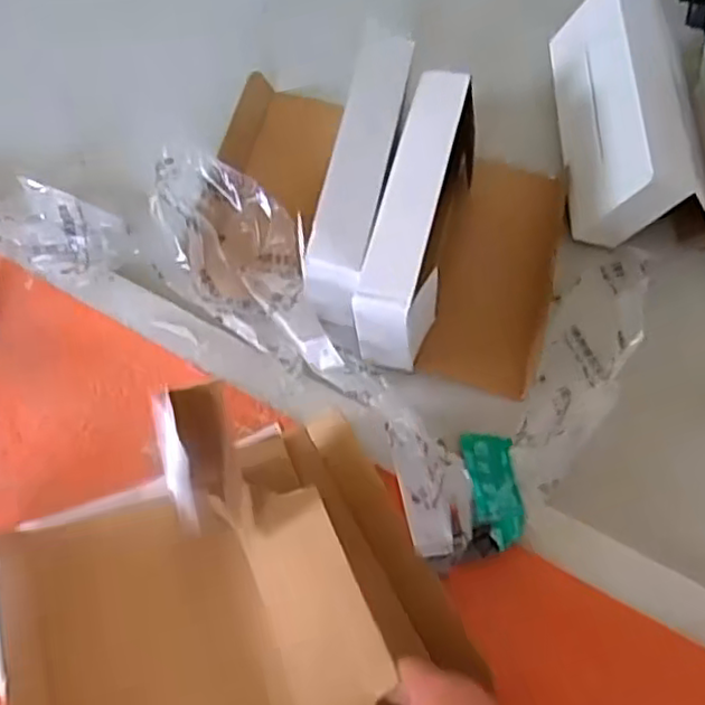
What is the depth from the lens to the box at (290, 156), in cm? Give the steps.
Edges: (245, 82), (539, 355)
Physical size across the line of sight ≈ 31.1 cm
Size in the image = √((539 - 245)² + (355 - 82)²) = 401 px
Focal length ≈ 730 px
Distance from the camera = focal length · physical size / size in the image = 730 · 31.1 / 401 = 56.6 cm
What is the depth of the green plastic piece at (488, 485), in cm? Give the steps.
Edges: (482, 434), (503, 551)
Physical size across the line of sight ≈ 8.5 cm
Size in the image = √((503 - 482)² + (551 - 434)²) = 119 px
Distance from the camera = focal length · physical size / size in the image = 730 · 8.5 / 119 = 52.1 cm
